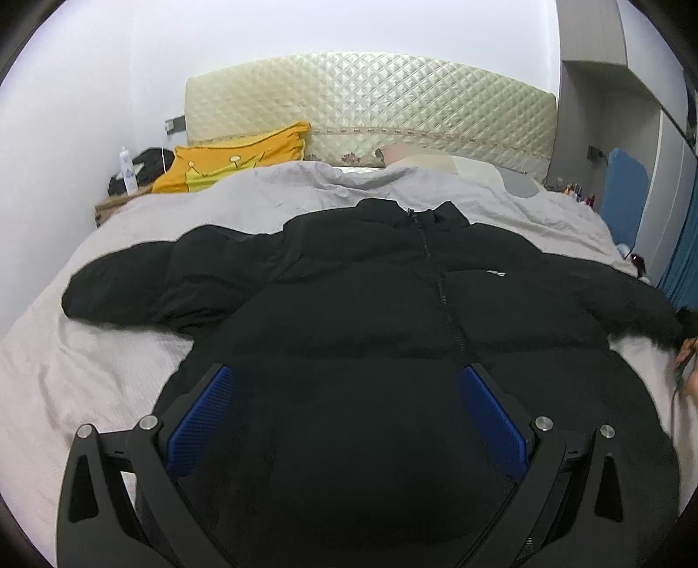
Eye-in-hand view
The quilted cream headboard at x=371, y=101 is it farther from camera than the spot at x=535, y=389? yes
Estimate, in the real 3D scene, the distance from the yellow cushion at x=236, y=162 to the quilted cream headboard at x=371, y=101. approx 578 mm
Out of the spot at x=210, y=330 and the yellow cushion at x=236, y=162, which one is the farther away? My answer is the yellow cushion at x=236, y=162.
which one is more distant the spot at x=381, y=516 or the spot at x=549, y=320 The spot at x=549, y=320, I'd say.
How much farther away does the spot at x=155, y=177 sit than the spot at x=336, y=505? I'd say 816 mm.
